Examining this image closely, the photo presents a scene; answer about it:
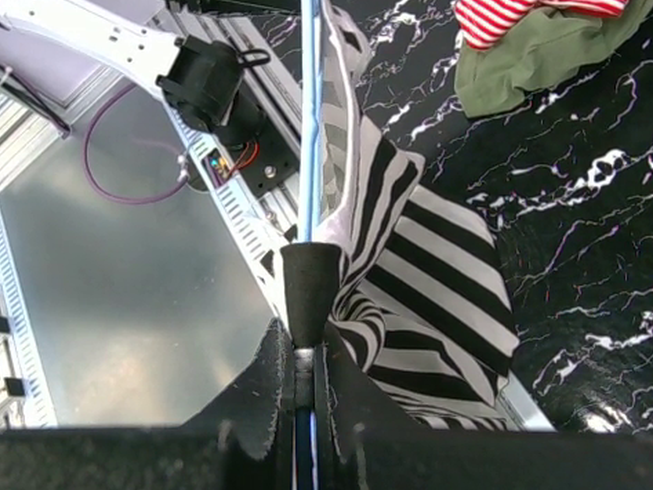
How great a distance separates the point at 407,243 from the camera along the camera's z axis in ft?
1.79

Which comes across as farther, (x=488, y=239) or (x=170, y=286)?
(x=170, y=286)

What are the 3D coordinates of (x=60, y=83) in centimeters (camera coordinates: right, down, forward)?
(-42.2, -25.6, 84.5)

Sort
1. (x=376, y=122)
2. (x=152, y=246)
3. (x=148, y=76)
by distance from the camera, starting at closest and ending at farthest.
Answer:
(x=148, y=76)
(x=376, y=122)
(x=152, y=246)

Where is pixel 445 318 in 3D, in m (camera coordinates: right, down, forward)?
(0.112, 0.069, 0.512)

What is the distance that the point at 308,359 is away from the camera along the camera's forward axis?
109 millimetres

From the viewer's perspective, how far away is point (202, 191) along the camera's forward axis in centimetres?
70.0

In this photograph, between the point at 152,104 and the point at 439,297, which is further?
the point at 152,104

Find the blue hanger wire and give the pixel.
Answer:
[308,87]

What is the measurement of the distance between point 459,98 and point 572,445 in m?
0.59

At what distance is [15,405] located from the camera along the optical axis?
28.15 inches

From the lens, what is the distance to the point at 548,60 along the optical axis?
1.685 feet

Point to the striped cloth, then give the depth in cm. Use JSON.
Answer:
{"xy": [431, 280], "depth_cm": 52.9}

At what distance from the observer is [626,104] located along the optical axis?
1.705 feet

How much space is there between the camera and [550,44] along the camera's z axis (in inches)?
19.78

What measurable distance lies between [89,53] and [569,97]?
1.627 ft

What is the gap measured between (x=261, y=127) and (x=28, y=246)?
427 millimetres

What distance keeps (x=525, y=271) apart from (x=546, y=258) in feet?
0.07

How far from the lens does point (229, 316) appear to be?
24.58 inches
